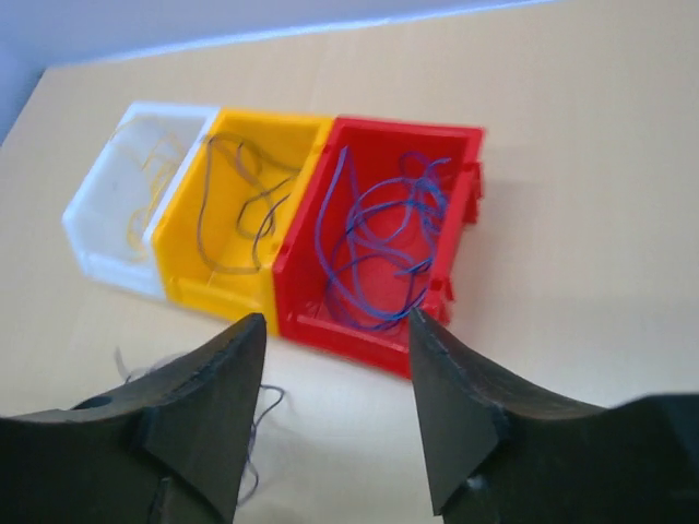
the spot at (360, 92) distance to camera	46.3 centimetres
depth order the spot at (601, 379) vs the spot at (168, 442) - farther	the spot at (601, 379)
the spot at (402, 243) depth	37.3 centimetres
depth to the spot at (155, 156)	47.6 centimetres
the spot at (184, 155) depth (from camera)	47.7 centimetres
the spot at (165, 228) camera distance	35.9 centimetres
distance between the spot at (165, 228) and the spot at (601, 379)	35.0 centimetres
